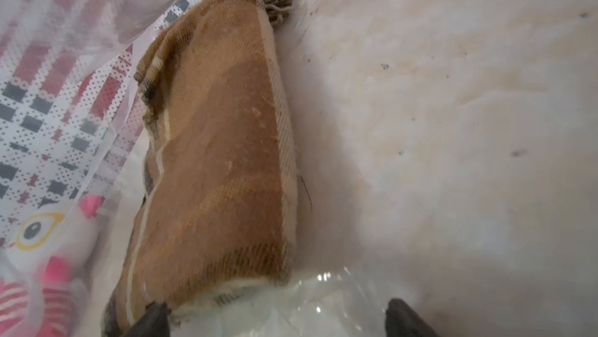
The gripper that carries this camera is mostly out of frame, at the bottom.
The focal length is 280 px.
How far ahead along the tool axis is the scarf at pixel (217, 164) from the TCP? approx. 6.5 cm
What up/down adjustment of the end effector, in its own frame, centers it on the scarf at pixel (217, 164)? up 2.6 cm
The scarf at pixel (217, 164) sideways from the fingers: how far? left 2.9 cm
